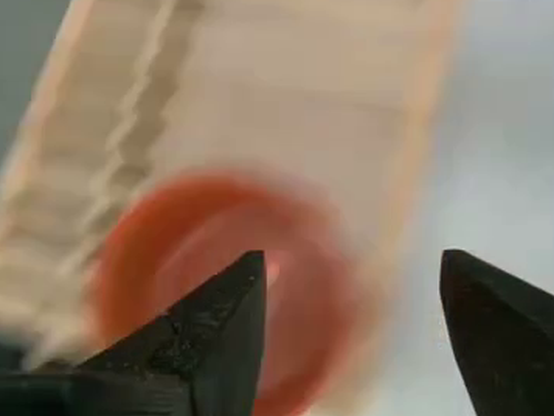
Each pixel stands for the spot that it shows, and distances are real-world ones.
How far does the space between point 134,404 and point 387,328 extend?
16.68 inches

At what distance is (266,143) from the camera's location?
1.423 feet

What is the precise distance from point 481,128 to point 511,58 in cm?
7.9

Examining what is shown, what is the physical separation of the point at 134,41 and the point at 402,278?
315 millimetres

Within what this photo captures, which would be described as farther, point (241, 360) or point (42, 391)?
point (241, 360)

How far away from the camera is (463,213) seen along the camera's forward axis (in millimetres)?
453

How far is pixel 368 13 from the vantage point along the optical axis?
44.2cm

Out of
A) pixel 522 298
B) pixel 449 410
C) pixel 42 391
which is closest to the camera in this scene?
pixel 42 391

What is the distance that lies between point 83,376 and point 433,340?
43.8 cm

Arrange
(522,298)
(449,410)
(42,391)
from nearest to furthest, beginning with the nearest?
1. (42,391)
2. (522,298)
3. (449,410)

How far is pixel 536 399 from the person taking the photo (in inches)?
2.72

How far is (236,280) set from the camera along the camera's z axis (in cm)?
9.0

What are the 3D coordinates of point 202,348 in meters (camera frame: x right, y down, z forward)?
(-0.009, 0.018, 0.065)

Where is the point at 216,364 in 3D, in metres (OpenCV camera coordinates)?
(-0.008, 0.021, 0.068)

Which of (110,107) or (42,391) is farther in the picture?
(110,107)

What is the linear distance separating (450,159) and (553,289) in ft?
0.48

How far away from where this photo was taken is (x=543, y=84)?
46.2 cm

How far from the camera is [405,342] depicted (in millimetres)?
439

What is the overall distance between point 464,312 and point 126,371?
0.199 ft

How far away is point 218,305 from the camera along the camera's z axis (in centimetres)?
7.9

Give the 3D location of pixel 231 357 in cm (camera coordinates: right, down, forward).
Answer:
(-0.7, 2.2, 7.6)

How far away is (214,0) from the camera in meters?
0.47

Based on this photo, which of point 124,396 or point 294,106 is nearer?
point 124,396
